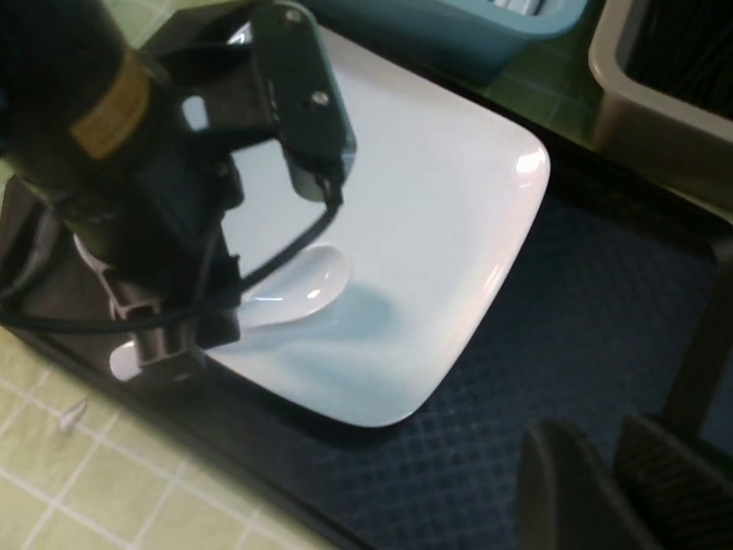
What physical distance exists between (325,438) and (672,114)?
0.27 metres

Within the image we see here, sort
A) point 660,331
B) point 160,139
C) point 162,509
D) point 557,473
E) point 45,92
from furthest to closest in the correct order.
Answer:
1. point 660,331
2. point 162,509
3. point 160,139
4. point 45,92
5. point 557,473

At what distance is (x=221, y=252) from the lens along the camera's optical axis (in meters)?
0.32

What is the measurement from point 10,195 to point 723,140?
416 mm

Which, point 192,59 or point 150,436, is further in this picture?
point 150,436

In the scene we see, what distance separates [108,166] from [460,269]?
249mm

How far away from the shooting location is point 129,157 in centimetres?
23.8

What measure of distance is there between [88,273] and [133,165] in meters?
0.19

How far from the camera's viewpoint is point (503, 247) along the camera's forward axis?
429 millimetres

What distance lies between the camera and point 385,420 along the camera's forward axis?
37.1 centimetres

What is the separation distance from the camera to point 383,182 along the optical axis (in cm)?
46.0

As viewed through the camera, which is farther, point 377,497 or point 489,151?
point 489,151

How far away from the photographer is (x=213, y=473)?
0.37 meters

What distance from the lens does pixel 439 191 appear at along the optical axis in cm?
46.0

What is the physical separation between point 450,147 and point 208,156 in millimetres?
234

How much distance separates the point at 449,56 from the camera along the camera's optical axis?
0.49 metres

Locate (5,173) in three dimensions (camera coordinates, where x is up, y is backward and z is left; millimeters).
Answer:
(65, -440, 231)

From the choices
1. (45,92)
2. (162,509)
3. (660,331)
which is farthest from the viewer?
(660,331)

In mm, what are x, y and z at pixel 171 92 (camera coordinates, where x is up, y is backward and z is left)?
(68, -258, 73)

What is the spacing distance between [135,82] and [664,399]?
34.7 centimetres

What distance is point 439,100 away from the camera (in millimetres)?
482

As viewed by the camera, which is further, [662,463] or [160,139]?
[160,139]

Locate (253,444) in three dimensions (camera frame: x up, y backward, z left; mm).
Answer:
(-94, -380, 62)
